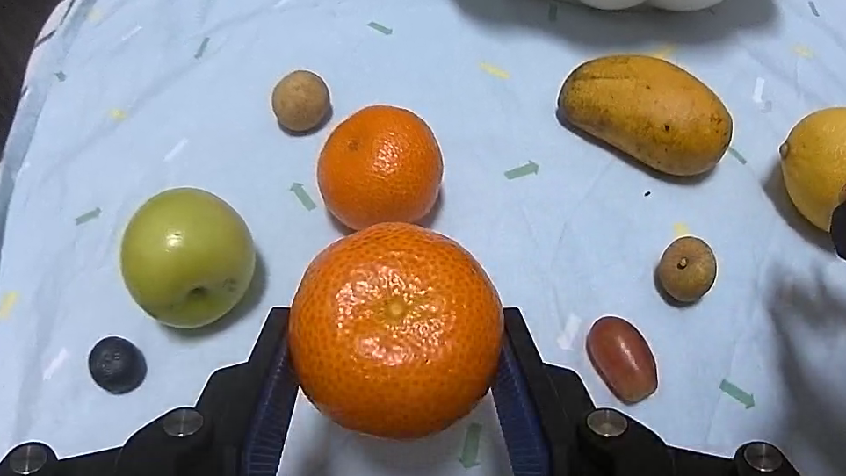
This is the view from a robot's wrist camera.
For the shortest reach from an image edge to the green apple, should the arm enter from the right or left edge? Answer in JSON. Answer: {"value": "left"}
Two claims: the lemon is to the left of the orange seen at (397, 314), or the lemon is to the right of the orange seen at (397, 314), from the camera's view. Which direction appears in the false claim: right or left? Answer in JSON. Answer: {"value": "left"}
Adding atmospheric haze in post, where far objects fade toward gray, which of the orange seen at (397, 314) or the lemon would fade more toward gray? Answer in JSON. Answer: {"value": "the lemon"}
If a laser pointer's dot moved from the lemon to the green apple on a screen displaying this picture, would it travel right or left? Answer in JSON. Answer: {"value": "left"}
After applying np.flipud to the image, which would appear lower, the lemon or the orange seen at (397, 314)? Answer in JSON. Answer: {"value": "the lemon"}
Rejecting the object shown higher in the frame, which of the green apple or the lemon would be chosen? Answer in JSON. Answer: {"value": "the green apple"}
